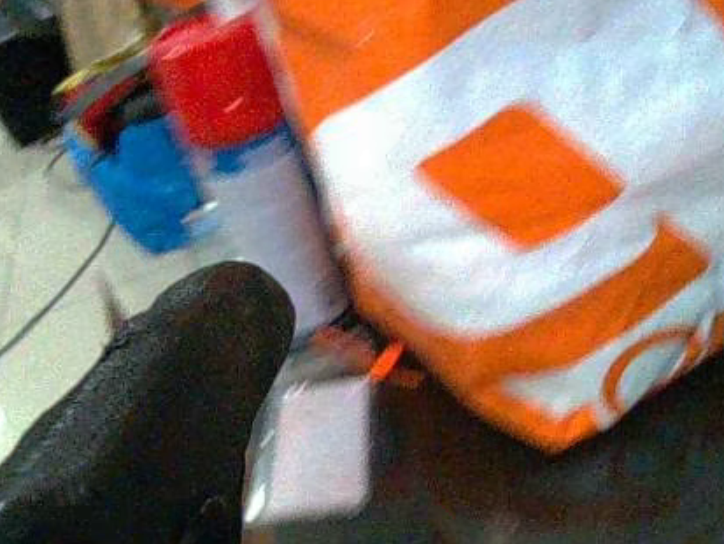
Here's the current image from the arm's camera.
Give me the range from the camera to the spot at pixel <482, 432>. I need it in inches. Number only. 14.8
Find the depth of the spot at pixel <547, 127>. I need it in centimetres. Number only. 25.8
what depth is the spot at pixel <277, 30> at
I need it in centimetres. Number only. 29.9
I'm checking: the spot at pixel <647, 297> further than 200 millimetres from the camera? Yes.
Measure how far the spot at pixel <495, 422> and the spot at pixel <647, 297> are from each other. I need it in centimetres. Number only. 11.4
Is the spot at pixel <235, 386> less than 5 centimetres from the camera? No.
